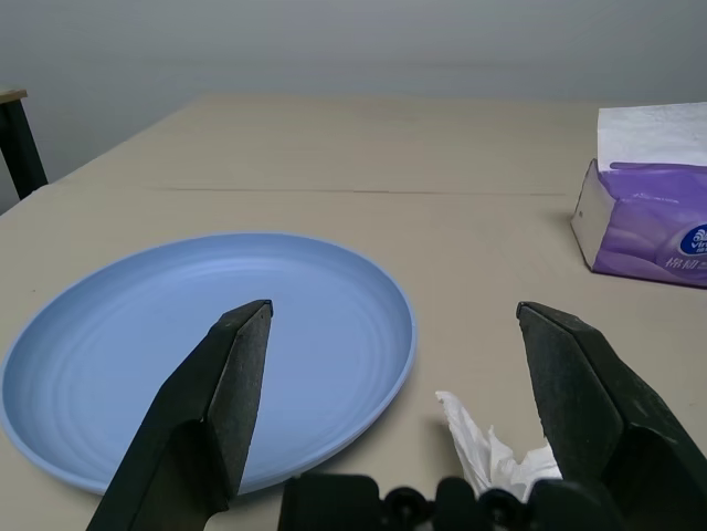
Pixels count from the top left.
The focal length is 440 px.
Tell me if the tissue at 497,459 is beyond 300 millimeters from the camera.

no

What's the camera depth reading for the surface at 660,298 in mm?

290

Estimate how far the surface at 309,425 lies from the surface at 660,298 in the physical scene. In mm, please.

252

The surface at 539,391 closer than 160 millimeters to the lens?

yes

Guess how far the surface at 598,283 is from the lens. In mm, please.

306

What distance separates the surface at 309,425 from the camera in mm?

189

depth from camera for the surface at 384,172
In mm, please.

510

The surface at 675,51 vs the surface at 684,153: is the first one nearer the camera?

no

